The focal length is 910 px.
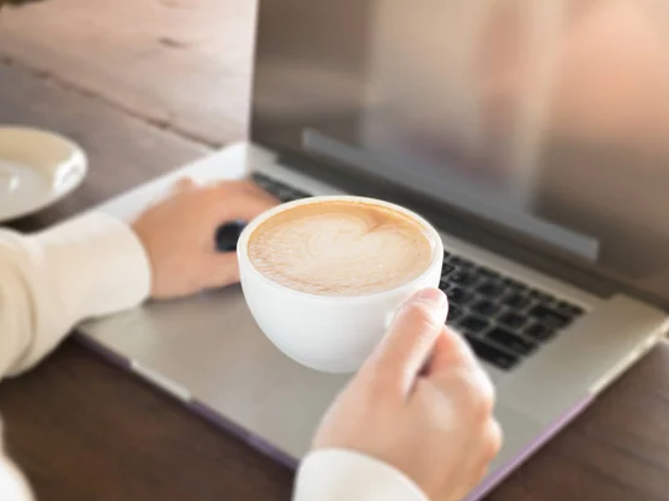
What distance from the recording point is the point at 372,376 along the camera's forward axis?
30 cm

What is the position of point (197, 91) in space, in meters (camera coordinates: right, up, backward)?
(-0.13, 0.15, -0.85)

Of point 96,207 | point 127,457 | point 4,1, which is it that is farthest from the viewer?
point 4,1

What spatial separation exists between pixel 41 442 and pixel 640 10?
0.39m

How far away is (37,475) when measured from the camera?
0.44m

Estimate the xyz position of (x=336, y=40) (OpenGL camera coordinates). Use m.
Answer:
(0.00, 0.14, -0.62)

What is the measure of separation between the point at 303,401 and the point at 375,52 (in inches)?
10.3

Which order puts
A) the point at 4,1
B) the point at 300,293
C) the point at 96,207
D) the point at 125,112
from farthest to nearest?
the point at 4,1 > the point at 125,112 > the point at 96,207 > the point at 300,293

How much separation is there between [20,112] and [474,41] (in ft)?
1.45

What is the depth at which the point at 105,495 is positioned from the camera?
0.43 metres

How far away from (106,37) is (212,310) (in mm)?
531

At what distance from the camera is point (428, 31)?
1.89 feet

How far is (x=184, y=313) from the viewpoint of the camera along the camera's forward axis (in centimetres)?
52

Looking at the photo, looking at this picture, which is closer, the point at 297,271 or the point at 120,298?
the point at 297,271

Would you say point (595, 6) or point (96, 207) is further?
point (96, 207)

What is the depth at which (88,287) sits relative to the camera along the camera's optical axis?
0.52 m

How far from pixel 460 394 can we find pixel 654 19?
277 mm

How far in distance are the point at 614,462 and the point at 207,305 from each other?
9.2 inches

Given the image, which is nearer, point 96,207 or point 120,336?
point 120,336

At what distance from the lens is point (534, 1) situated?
53cm

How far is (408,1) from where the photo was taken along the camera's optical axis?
1.89 ft

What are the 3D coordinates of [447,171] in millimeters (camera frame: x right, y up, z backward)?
(75, 52, -598)

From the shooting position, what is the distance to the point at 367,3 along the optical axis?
0.59m
